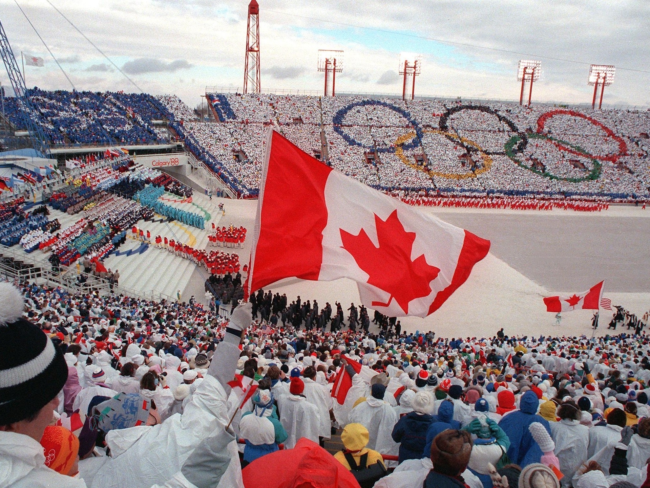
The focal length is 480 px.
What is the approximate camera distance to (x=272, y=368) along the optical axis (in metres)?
4.57

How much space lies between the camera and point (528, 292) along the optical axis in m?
17.3

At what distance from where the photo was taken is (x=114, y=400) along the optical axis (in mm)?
3543

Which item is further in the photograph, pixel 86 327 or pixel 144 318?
pixel 144 318

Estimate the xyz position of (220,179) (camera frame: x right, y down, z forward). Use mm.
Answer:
(-7603, -4693, 34969)

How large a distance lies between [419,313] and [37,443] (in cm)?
450

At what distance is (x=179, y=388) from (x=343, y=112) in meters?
46.9

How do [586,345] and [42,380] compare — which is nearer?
[42,380]

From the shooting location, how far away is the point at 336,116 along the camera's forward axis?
47.8 metres

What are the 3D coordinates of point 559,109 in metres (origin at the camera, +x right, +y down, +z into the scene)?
(25.74, -14.73, 53.06)

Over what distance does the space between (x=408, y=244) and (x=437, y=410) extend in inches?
77.7

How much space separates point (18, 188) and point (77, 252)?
7.59 m

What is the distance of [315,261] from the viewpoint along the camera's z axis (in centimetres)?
533

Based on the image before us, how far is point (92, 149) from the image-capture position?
30.8m

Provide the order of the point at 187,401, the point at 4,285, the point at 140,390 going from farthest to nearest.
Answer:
the point at 140,390 > the point at 187,401 > the point at 4,285

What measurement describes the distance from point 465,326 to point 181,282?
9541 millimetres

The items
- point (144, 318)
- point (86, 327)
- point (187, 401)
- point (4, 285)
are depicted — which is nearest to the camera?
point (4, 285)

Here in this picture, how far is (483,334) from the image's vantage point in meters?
13.7

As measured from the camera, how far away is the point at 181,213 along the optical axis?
23375mm

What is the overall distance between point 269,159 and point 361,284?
5.67ft

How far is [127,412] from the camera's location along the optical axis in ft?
11.4

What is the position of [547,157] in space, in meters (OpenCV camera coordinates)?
(20.79, -8.11, 45.12)

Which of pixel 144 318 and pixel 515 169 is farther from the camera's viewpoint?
pixel 515 169
